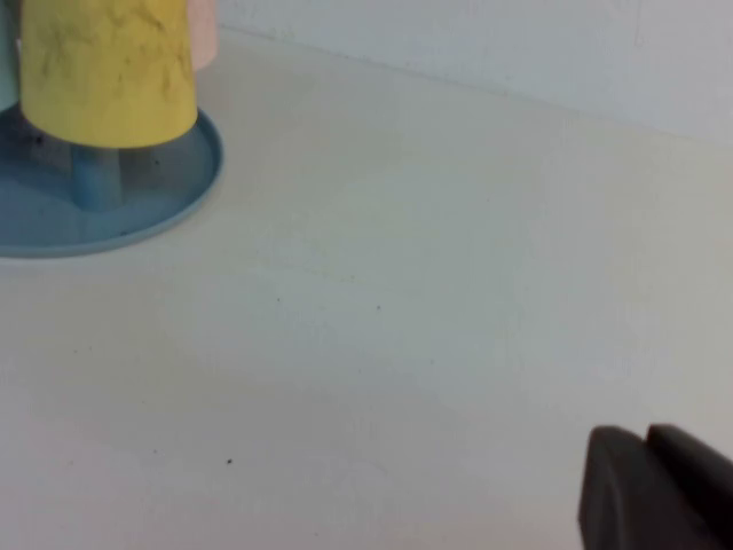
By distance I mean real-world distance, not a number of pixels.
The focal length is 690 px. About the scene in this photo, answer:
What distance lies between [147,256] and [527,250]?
0.233 meters

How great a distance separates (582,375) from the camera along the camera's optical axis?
373 mm

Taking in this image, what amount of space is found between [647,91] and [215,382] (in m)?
0.458

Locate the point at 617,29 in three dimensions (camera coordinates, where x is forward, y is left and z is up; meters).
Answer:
(0.563, -0.204, 0.210)

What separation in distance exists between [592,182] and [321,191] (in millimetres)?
212

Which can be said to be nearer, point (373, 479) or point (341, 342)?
point (373, 479)

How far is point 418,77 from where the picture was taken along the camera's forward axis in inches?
23.82

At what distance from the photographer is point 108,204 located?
0.394 metres

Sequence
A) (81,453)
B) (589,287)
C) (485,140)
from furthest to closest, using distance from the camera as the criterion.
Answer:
(485,140), (589,287), (81,453)

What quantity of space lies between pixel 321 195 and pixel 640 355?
0.705ft

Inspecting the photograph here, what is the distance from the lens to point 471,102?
23.08 inches

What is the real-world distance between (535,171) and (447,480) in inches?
11.38

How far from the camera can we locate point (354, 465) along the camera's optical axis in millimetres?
304

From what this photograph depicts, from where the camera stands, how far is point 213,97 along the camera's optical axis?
0.512 meters

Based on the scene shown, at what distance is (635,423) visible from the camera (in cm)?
35.5

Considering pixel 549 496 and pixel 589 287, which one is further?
pixel 589 287

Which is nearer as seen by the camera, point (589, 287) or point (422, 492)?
point (422, 492)

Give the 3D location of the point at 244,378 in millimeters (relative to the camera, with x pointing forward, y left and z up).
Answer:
(326, 56, -42)

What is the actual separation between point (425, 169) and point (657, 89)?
23.6 centimetres

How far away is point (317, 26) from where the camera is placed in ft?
2.014

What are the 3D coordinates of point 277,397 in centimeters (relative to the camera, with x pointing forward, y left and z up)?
(32.2, 4.0, -5.0)

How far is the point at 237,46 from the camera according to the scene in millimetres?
584

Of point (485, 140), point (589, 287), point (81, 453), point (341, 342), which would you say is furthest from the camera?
point (485, 140)
